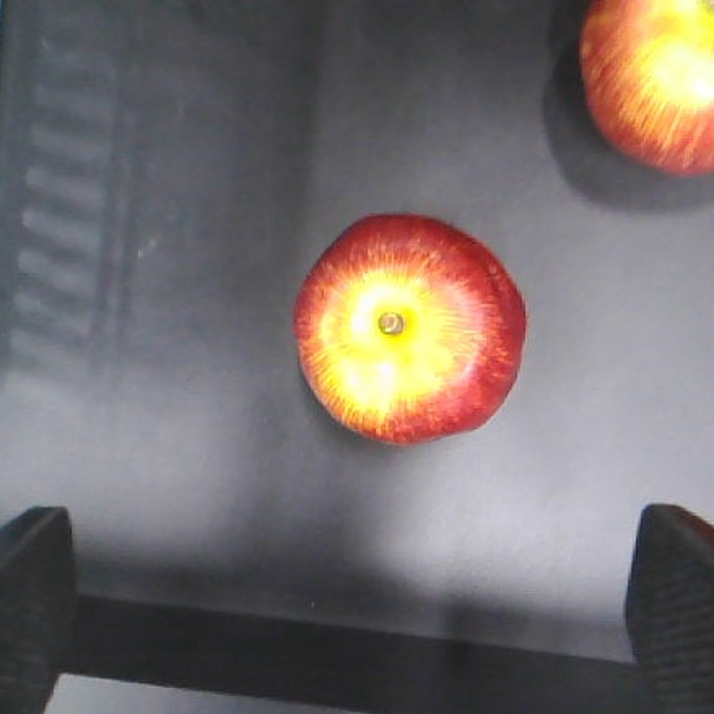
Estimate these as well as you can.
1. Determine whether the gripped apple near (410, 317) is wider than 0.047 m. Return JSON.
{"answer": true}
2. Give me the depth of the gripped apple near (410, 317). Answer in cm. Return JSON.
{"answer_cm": 23.2}
